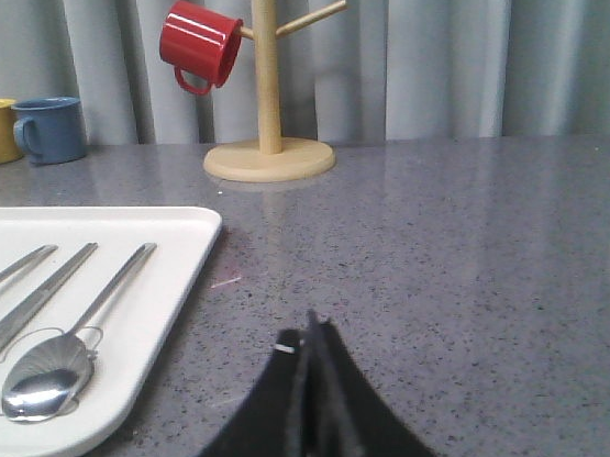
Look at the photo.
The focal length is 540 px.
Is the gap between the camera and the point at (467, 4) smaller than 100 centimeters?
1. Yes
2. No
1. Yes
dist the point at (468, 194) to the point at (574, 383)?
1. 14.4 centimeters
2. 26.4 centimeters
2. 26.4 centimeters
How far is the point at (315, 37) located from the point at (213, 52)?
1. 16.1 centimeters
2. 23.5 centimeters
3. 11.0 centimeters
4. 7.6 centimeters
1. 16.1 centimeters
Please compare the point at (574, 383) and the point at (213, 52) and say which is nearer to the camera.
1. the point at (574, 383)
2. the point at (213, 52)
1. the point at (574, 383)
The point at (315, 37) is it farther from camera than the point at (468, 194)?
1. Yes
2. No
1. Yes
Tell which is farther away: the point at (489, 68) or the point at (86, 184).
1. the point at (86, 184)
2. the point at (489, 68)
2. the point at (489, 68)
